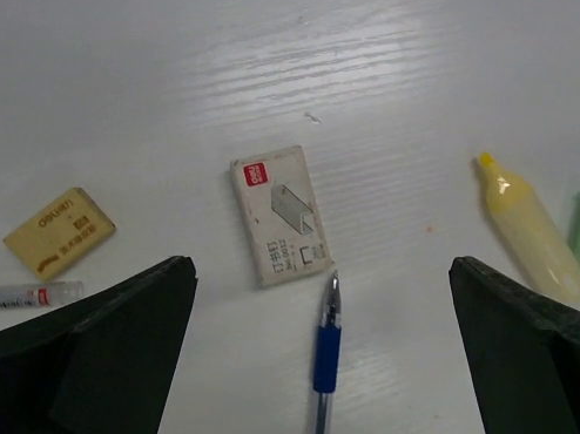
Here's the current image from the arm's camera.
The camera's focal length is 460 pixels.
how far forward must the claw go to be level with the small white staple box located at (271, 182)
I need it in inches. 1.8 inches.
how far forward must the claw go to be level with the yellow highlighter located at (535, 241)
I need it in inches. 1.8 inches.
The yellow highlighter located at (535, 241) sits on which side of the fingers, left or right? Right.
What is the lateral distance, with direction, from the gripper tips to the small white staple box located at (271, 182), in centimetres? Left: 2.1 centimetres.
